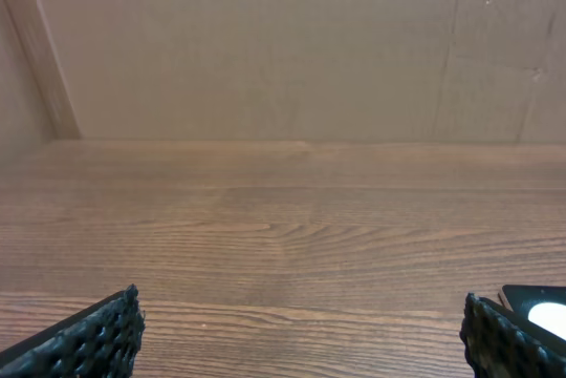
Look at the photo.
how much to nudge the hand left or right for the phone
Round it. Right by 22 cm.
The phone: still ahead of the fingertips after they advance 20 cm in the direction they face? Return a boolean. False
